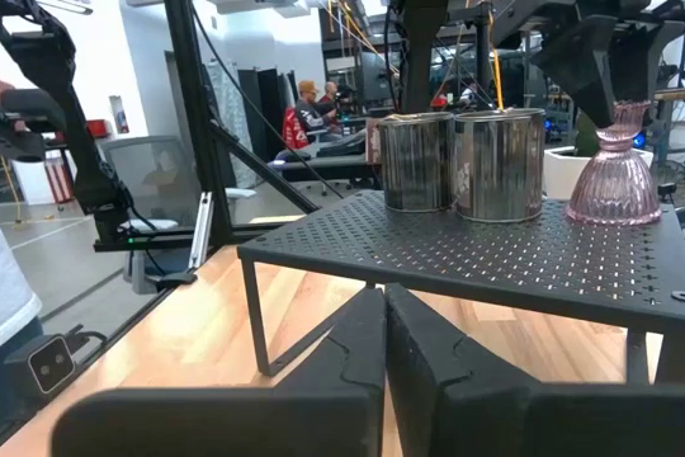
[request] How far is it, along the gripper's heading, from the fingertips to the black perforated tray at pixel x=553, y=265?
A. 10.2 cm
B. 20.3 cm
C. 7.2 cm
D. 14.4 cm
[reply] D.
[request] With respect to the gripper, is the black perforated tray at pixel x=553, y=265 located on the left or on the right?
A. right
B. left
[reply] A.
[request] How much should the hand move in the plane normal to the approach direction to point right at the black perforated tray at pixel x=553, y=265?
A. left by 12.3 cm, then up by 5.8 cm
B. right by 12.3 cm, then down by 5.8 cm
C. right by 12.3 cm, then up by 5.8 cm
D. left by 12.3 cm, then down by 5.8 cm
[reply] B.
